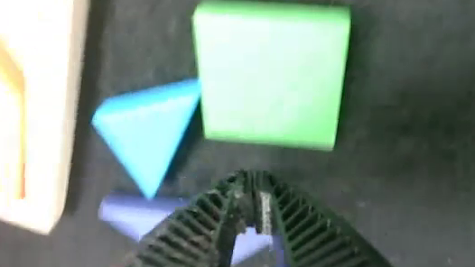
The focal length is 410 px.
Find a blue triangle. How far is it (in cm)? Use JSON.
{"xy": [150, 132], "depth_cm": 12.1}
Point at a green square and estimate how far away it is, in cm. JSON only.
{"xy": [270, 71], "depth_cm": 10.0}
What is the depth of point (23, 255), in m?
0.169
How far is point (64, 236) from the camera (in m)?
0.160
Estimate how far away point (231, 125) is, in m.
0.111
